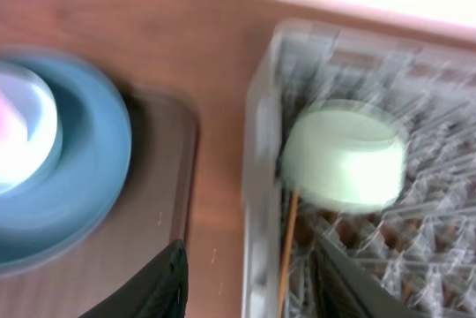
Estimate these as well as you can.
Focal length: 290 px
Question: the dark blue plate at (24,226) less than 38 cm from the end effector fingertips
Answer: Yes

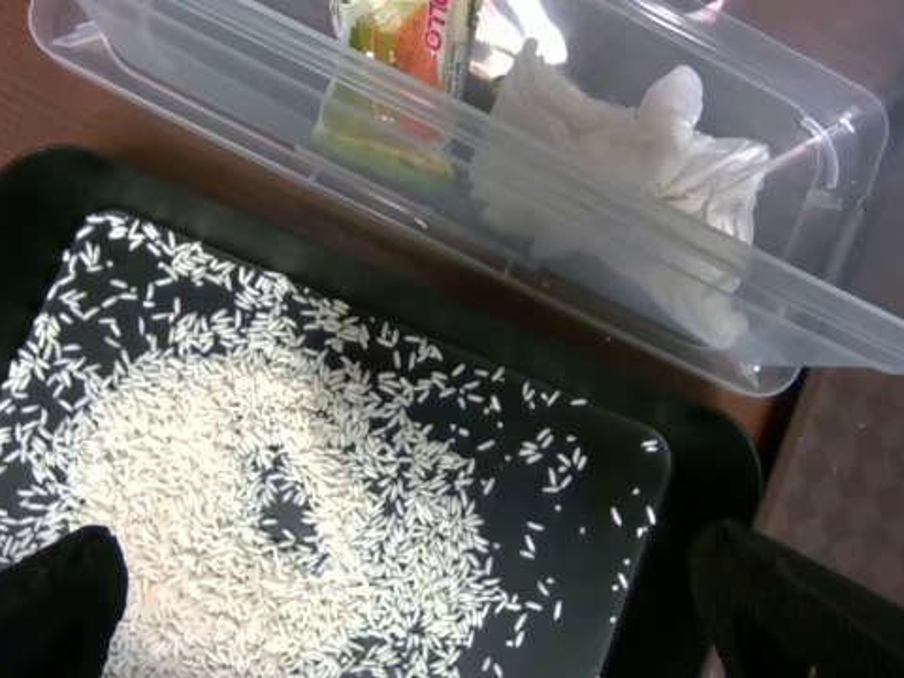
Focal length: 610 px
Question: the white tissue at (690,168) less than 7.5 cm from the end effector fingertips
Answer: No

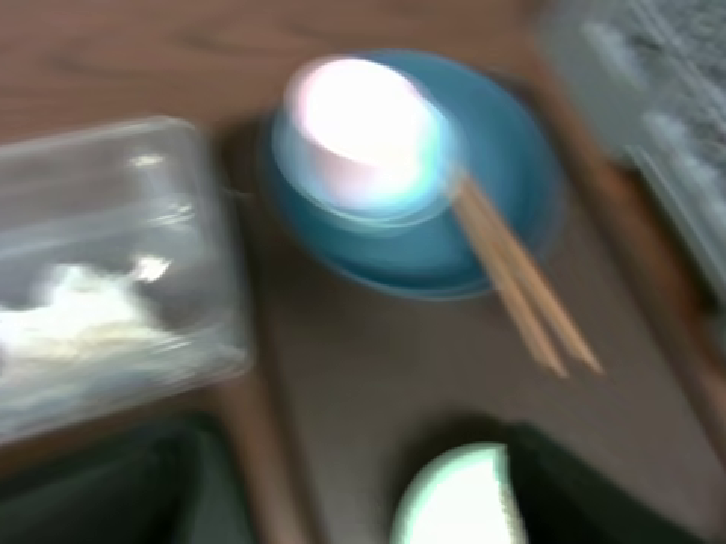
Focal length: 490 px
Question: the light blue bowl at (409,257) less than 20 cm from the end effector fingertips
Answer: No

